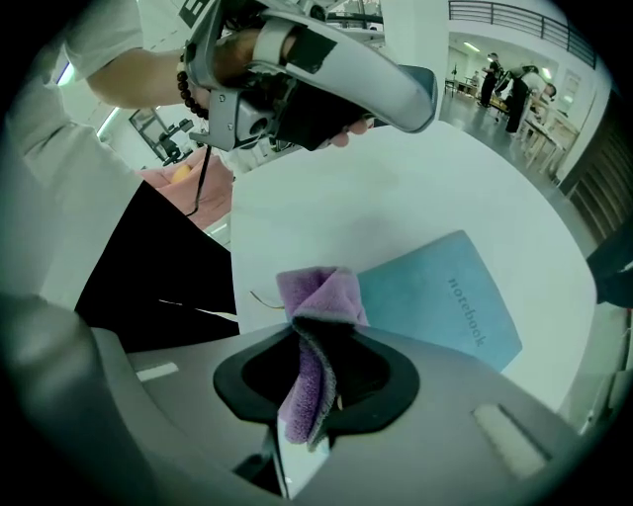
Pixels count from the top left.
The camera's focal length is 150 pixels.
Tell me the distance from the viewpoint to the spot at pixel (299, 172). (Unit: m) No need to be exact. Around 0.25 metres
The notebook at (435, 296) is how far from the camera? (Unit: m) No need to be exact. Around 0.12 metres
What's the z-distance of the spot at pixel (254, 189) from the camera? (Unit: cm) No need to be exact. Around 26 centimetres
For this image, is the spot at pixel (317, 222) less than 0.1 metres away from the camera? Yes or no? No
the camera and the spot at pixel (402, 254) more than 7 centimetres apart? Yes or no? Yes
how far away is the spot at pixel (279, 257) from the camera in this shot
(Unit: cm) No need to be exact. Around 18 centimetres
